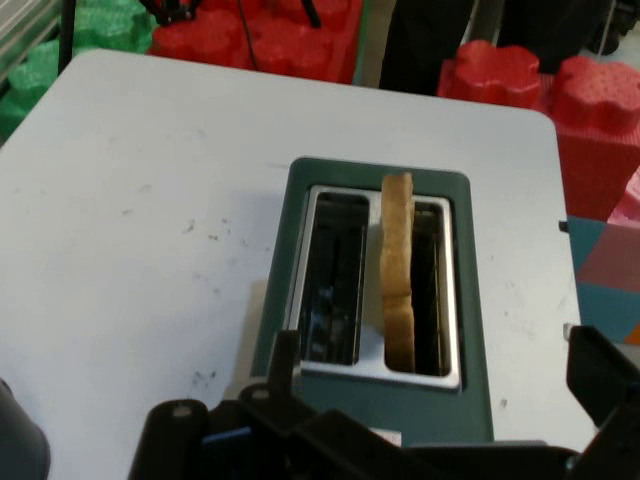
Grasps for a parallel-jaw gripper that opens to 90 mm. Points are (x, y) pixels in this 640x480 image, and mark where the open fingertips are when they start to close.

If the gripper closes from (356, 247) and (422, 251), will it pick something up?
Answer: Yes

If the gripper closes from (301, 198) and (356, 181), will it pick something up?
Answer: No

